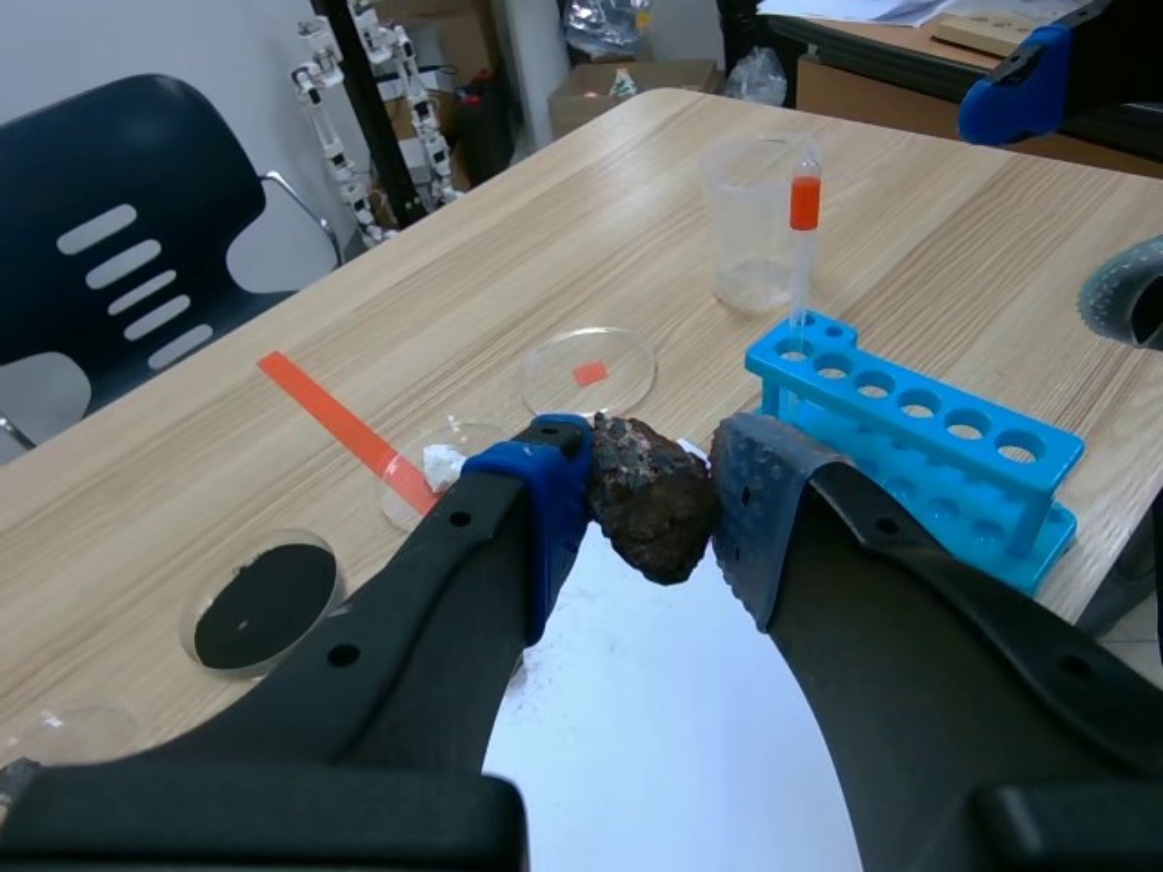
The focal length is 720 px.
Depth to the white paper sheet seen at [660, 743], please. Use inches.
12.1 inches
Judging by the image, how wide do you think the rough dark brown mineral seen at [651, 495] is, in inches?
1.0 inches
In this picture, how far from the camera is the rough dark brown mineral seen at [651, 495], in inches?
5.2 inches
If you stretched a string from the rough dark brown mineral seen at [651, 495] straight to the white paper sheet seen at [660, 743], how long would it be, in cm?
21.4 centimetres
